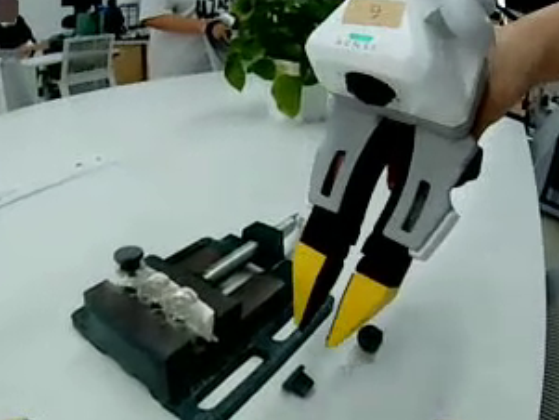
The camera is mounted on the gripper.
### Need depth of point (10, 19) from the camera.
3059mm.

### the camera and point (110, 84) less than 7400mm apart?
Yep.

### i need the depth for point (402, 370)
243mm.

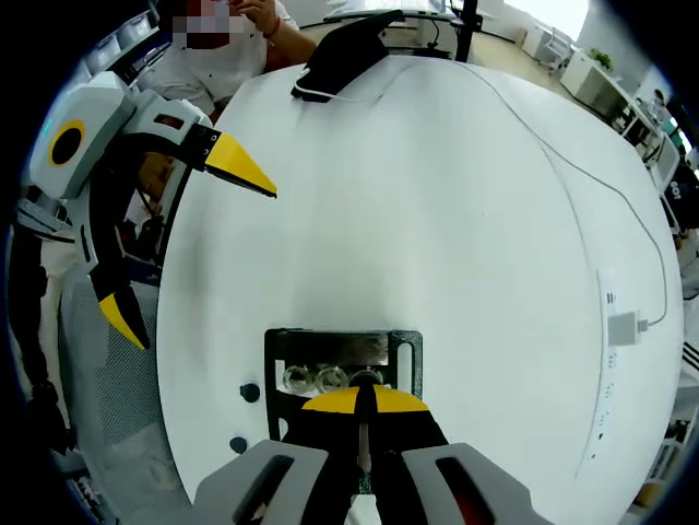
### Need depth of point (329, 263) from the camera.
206mm.

### the camera and point (176, 275) less than 100mm apart?
Nope.

### i need the depth for point (220, 433)
175mm.

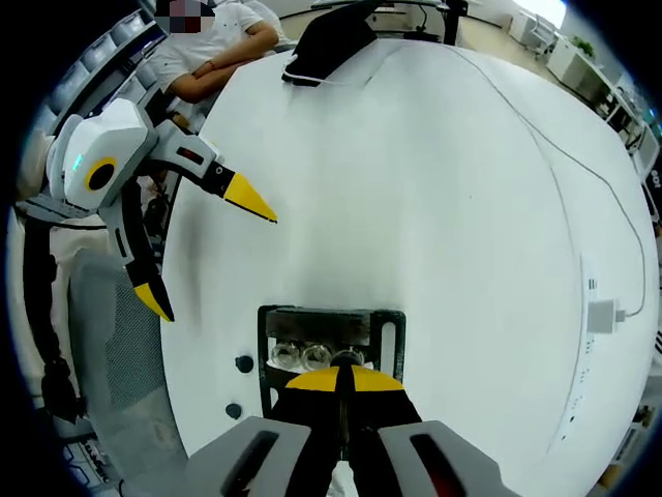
### Need depth of point (420, 408) from the camera.
165mm.

### the camera and point (198, 313) less than 300mm apart?
Yep.

### i need the depth for point (476, 378)
161mm.

